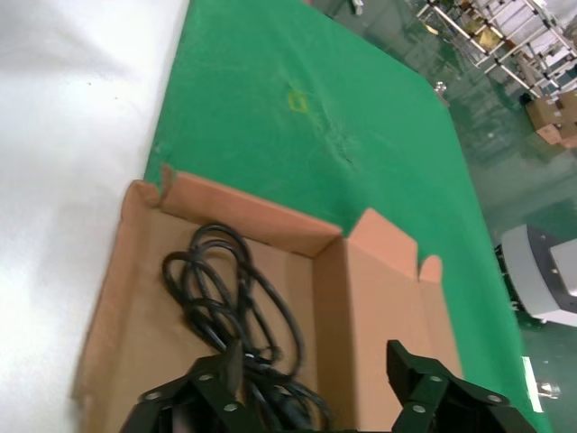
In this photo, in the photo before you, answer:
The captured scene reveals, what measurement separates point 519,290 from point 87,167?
217.3 centimetres

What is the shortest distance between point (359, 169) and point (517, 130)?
13.620 feet

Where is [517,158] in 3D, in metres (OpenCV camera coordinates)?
(2.212, -0.589, 3.415)

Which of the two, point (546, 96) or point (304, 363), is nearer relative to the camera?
point (304, 363)

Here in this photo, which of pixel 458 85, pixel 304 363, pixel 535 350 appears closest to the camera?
pixel 304 363

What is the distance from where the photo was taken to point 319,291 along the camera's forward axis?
0.37m

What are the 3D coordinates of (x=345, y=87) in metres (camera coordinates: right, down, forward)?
(0.094, -0.223, 0.597)

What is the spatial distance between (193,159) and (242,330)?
184mm

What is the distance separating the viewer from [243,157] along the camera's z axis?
407mm

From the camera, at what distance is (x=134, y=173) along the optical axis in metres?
0.33

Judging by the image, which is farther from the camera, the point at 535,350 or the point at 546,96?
the point at 546,96

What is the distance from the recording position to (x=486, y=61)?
4097 mm

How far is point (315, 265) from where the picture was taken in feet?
1.26

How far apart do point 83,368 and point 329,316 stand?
212 mm

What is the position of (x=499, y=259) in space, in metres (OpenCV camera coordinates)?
(1.208, 0.235, 2.021)

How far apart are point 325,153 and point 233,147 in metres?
0.14

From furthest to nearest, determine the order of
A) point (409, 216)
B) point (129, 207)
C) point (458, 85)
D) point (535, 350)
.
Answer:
point (458, 85)
point (535, 350)
point (409, 216)
point (129, 207)

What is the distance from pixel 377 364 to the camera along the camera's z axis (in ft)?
1.08

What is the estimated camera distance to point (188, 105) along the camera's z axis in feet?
1.31

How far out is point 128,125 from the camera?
1.149 feet

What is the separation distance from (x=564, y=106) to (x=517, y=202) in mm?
2094

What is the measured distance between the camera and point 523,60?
4374 mm
